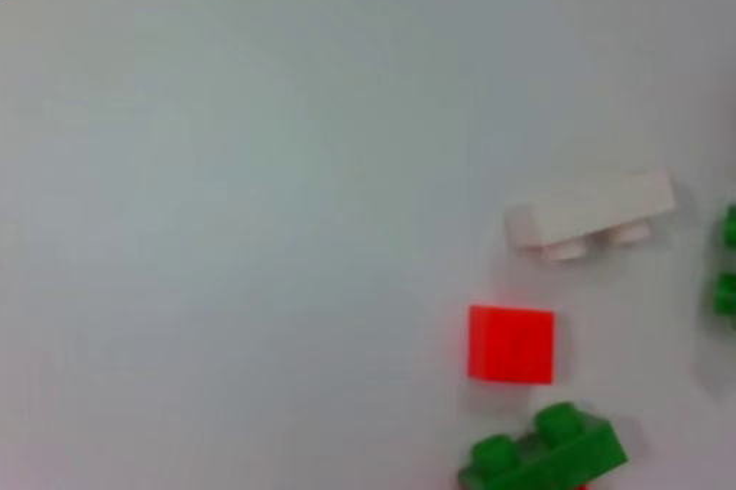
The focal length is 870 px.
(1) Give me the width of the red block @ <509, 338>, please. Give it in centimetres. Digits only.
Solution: 1.7
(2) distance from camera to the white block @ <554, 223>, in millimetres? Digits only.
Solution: 188
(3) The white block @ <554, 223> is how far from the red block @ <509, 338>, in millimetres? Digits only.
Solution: 27
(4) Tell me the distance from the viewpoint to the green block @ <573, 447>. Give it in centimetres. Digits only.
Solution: 18.2
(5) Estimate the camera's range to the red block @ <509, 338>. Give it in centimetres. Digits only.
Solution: 18.9
